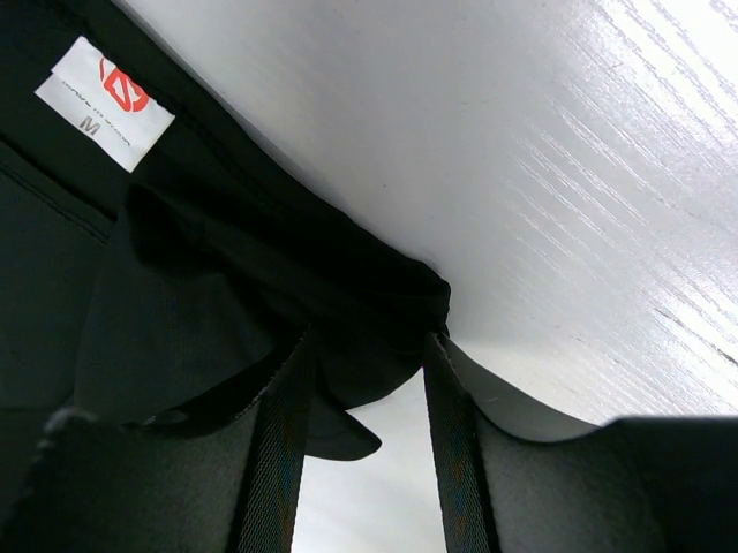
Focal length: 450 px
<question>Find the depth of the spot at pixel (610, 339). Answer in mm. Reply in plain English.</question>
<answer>133 millimeters from the camera.</answer>
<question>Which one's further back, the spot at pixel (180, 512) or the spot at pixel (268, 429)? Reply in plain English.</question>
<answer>That's the spot at pixel (268, 429).</answer>
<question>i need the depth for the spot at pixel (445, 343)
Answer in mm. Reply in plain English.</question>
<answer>Its depth is about 125 millimeters.</answer>
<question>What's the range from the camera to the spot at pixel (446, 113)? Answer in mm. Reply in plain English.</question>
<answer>The camera is 110 millimeters from the spot at pixel (446, 113).</answer>
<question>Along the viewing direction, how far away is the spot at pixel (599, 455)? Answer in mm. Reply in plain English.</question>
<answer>Maybe 43 millimeters.</answer>
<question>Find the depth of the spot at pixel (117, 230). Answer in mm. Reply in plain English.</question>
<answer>The spot at pixel (117, 230) sits about 150 millimeters away.</answer>
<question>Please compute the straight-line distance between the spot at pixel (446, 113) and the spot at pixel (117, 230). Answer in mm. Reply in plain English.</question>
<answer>That's roughly 114 millimeters.</answer>
